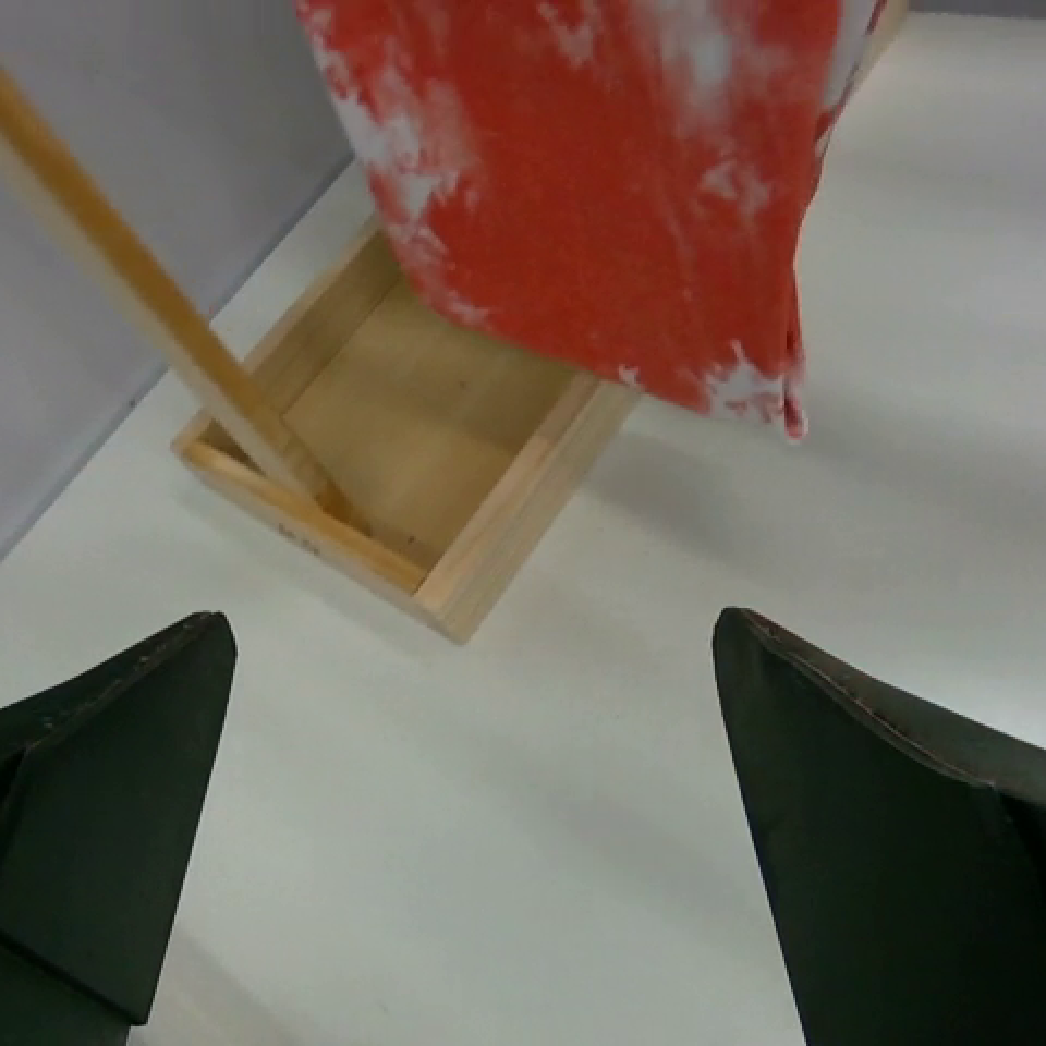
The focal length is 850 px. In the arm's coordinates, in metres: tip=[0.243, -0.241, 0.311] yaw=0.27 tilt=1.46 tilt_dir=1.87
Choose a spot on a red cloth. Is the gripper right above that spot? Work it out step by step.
Red cloth: pixel (596, 168)
Going straight down, the gripper lands at: (678, 911)
Gap right in the image ≈ 0.029 m (measured in the arm's xy plane; from this camera angle, the point appears left of the landing spot)
Gap up in the image ≈ 0.179 m
Image right, in the arm's axes = (cos(yaw), sin(yaw)) = (cos(0.27), sin(0.27)) = (0.964, 0.267)
Image up, in the arm's axes = (-sin(yaw), cos(yaw)) = (-0.267, 0.964)
Move = gap right × image right + gap up × image up = 0.029 × (0.964, 0.267) + 0.179 × (-0.267, 0.964) = (-0.020, 0.180) m
Goal = tip + move = (0.243, -0.241) + (-0.020, 0.180) = (0.223, -0.061) m
Distance to move = √((-0.020)² + 0.180²) = 0.181 m
Lined up (within 0.02 m)? 0.181 ≥ 0.02, so no
